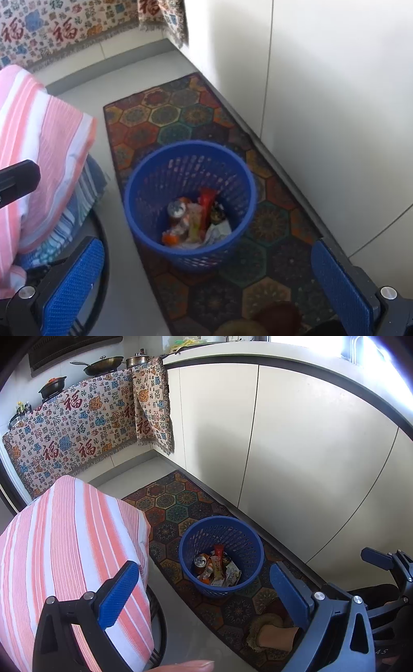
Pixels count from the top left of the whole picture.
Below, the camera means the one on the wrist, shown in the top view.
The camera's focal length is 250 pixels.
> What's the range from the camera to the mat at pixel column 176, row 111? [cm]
It's roughly 96.0 cm from the lens.
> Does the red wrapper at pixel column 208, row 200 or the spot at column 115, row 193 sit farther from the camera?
The more distant is the spot at column 115, row 193.
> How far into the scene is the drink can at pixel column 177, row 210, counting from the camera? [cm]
The drink can at pixel column 177, row 210 sits about 61.3 cm away.
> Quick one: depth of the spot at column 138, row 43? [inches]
Looks like 44.5 in.
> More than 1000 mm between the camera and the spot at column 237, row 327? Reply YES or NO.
NO
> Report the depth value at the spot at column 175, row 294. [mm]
Somewhere near 561 mm.
